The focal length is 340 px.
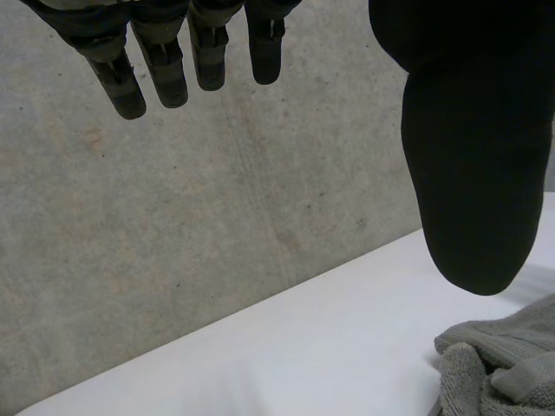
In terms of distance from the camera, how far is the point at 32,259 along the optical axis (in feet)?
1.90

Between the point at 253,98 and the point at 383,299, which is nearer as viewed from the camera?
the point at 383,299

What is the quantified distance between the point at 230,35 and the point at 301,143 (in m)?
0.25

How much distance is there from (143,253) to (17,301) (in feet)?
0.71

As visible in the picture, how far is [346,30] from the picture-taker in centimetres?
72.8

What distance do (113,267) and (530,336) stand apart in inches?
24.49

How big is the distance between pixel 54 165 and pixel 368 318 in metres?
0.58

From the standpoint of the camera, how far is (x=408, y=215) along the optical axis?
82.4cm

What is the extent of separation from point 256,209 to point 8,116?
0.45m

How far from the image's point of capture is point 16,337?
1.908ft

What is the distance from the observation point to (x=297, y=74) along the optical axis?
701 mm

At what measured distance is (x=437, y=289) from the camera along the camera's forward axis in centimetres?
55.1

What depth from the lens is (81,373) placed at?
24.34 inches

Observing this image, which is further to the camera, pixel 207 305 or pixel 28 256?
pixel 207 305

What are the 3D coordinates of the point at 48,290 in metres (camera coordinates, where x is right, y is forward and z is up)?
(-0.403, 0.591, -0.140)

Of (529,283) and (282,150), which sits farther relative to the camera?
(282,150)

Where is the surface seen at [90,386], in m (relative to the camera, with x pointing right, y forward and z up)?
(-0.331, 0.594, -0.311)

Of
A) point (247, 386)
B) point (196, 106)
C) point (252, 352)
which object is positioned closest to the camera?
point (247, 386)

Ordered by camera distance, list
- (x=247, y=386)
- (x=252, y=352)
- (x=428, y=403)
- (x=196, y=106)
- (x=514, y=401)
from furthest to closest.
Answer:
(x=196, y=106)
(x=252, y=352)
(x=247, y=386)
(x=428, y=403)
(x=514, y=401)

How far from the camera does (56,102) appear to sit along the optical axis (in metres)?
0.57

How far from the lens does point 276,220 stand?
71.5 cm

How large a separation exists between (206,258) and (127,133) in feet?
0.90

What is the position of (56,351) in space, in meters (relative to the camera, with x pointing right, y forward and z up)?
(-0.396, 0.603, -0.252)
